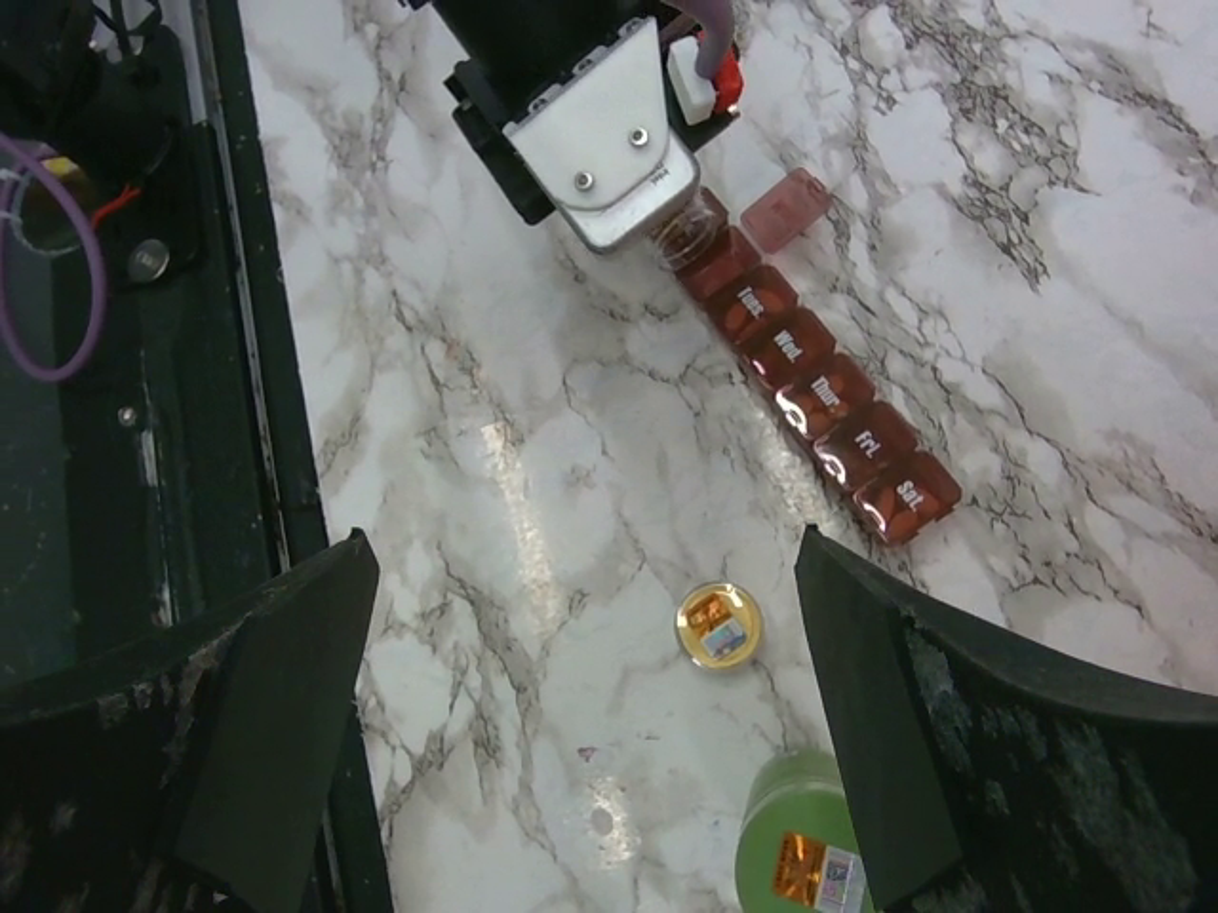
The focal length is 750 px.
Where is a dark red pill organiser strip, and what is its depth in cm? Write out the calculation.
Pixel: (857, 438)
Opposite edges: (704, 254), (927, 523)
Apparent size = sqrt((927 - 704)^2 + (523 - 254)^2) = 349 px
Physical size: about 16.4 cm
Depth = focal length * physical size / apparent size = 750 * 16.4 / 349 = 35.2 cm
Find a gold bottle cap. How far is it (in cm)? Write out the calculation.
Pixel: (720, 626)
Opposite edges: (700, 587), (739, 665)
Apparent size = sqrt((739 - 700)^2 + (665 - 587)^2) = 87 px
Physical size: about 3.8 cm
Depth = focal length * physical size / apparent size = 750 * 3.8 / 87 = 32.8 cm
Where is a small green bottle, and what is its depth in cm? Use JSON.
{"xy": [796, 854], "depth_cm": 21.9}
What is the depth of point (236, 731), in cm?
9.5
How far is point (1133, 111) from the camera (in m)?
0.36
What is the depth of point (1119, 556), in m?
0.31
